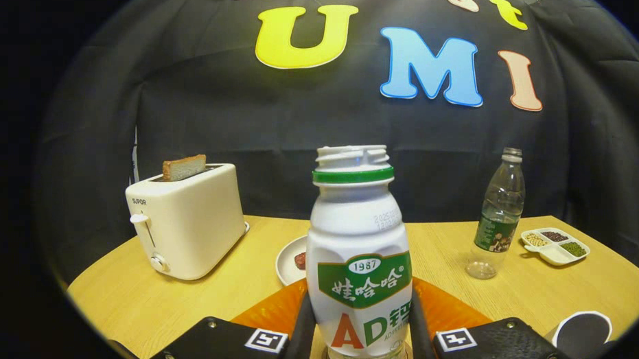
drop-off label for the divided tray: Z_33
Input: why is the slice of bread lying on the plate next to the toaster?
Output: It isn't on the plate, the bread is sticking out of the top of the toaster.
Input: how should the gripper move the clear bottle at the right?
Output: grip gently around the body, keep upright
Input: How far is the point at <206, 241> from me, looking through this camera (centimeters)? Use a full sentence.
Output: The image puts the point at <206, 241> at a depth of 29.5 cm.
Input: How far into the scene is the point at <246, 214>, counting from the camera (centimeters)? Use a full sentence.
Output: The estimated depth of the point at <246, 214> from the camera is 64.4 cm.
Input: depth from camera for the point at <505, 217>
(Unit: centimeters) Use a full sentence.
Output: Looking through the camera, the point at <505, 217> is about 22.1 cm away.
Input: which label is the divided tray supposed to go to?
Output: The divided tray should go to Z_33.
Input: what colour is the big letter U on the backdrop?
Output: yellow
